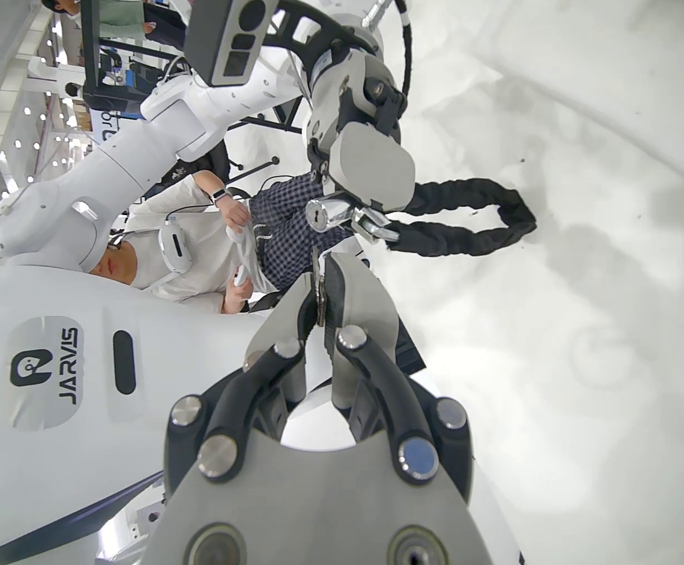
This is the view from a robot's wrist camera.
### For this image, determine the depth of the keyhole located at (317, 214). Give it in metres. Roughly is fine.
0.15 meters

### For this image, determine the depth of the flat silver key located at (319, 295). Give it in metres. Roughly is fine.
0.11 meters

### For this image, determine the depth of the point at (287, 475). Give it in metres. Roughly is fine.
0.06 meters

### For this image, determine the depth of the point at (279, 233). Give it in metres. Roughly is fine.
0.91 meters

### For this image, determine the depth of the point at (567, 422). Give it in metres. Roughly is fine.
0.32 meters

